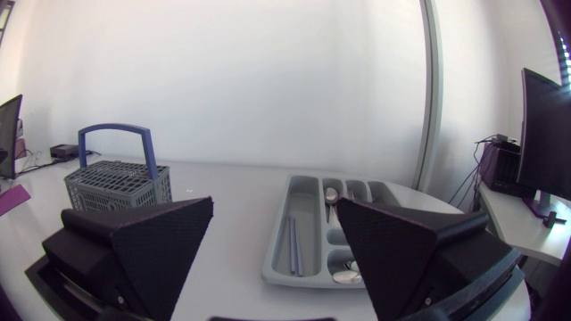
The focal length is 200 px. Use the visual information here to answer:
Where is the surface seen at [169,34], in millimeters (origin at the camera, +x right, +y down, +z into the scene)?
(-473, -507, 689)

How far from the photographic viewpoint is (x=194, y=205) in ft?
0.270

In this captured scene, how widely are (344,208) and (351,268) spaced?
221mm

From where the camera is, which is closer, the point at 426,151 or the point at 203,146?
the point at 426,151

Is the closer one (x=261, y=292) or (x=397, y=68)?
(x=261, y=292)

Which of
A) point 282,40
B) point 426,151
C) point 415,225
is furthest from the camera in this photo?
point 282,40

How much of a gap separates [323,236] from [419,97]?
846 millimetres

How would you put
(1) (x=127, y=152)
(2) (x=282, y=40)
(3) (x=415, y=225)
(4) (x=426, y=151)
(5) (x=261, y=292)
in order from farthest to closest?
(1) (x=127, y=152), (2) (x=282, y=40), (4) (x=426, y=151), (5) (x=261, y=292), (3) (x=415, y=225)

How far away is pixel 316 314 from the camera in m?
0.196

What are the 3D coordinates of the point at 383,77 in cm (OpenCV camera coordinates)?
(45.4, -31.4, 74.6)

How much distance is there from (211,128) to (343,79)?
56.8 cm

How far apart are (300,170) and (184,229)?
0.739 m

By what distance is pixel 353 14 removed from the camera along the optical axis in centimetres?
68.3

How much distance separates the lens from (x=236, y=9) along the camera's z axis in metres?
0.676

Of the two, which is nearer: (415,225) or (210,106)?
(415,225)

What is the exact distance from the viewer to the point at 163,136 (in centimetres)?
79.0

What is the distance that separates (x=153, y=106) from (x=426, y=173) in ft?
3.695

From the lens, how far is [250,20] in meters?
0.691

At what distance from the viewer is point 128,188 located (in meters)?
0.258

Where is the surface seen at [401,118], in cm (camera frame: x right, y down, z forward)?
(55.7, -14.5, 78.6)

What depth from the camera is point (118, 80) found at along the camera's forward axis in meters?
0.724

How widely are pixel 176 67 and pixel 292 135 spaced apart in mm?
567

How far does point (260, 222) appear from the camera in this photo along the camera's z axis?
421mm
